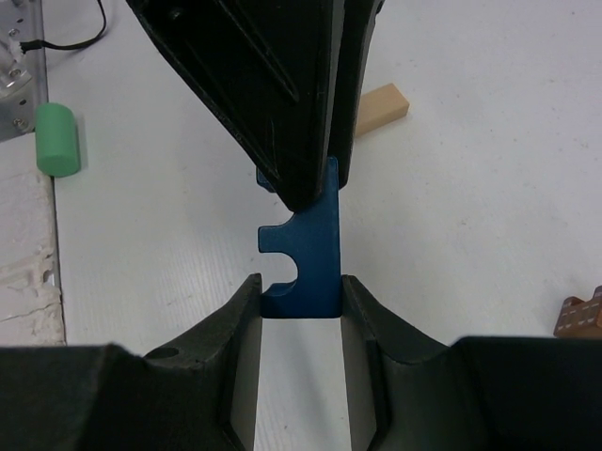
Which one is less far from the gripper tips: the green block near column 57, row 147 or the brown block near column 383, row 105? the brown block
